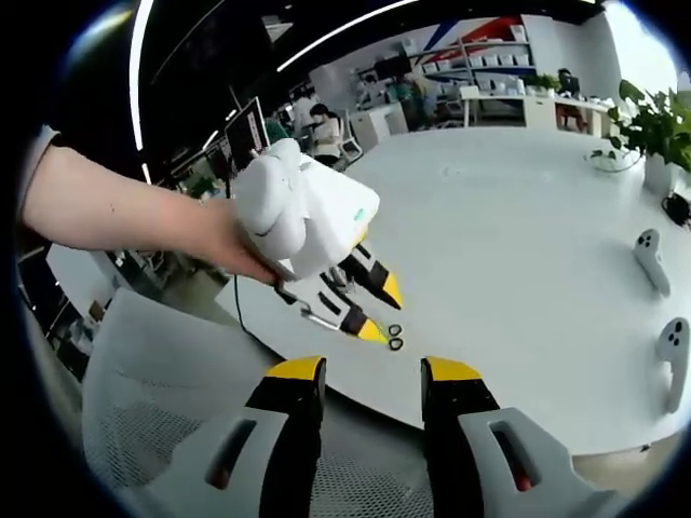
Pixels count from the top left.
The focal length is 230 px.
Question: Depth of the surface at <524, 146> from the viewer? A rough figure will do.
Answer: It's roughly 0.56 meters from the lens.

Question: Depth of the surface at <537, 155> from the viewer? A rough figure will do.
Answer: It's roughly 0.49 meters from the lens.

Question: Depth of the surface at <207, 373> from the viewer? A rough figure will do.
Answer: It's roughly 0.21 meters from the lens.

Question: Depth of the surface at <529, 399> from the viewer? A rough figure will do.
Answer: It's roughly 0.15 meters from the lens.

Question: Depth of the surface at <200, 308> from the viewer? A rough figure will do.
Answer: It's roughly 2.00 meters from the lens.

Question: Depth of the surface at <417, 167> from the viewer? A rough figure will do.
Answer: It's roughly 0.66 meters from the lens.

